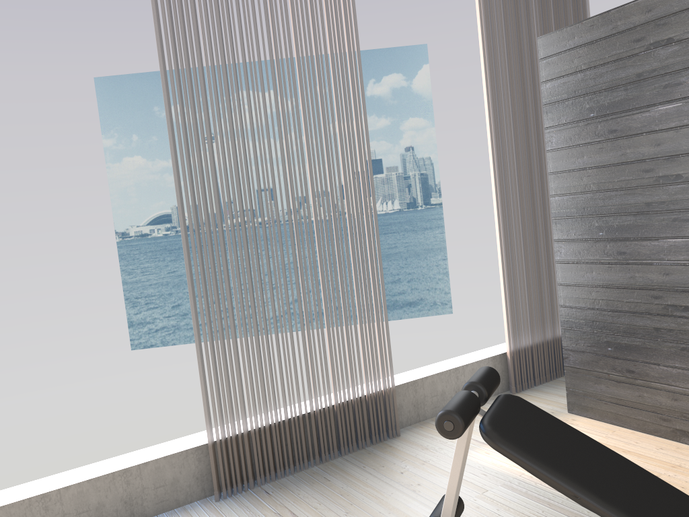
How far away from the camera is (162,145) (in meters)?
31.9

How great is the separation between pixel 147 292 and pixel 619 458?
3281 centimetres

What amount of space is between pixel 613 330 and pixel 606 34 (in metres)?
1.51

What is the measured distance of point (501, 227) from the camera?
3854 millimetres

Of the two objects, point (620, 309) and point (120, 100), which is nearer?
point (620, 309)

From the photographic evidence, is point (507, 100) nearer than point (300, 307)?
No

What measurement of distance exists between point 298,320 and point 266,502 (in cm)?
3021

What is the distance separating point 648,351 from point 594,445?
1503 millimetres

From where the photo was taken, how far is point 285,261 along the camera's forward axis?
3256 centimetres

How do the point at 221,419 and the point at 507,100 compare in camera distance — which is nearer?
the point at 221,419

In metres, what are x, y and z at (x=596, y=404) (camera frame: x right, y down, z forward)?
(1.39, 0.81, 3.30)

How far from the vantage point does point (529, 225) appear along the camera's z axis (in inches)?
156

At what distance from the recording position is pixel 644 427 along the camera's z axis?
10.1ft

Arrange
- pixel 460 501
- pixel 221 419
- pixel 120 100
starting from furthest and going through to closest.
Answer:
pixel 120 100 → pixel 221 419 → pixel 460 501

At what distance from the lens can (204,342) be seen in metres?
2.80

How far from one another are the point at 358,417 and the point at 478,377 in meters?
1.64

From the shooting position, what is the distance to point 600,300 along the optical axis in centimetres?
319

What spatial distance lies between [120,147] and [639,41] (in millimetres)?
32255

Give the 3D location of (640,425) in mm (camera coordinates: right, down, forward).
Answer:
(1532, 863, 3092)

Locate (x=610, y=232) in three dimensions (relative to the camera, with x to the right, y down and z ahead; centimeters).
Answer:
(138, -13, 309)

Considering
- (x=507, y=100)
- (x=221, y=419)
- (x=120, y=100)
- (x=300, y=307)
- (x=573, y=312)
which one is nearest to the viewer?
(x=221, y=419)

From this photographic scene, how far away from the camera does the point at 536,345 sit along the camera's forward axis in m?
4.03

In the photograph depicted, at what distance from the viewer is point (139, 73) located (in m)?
31.6
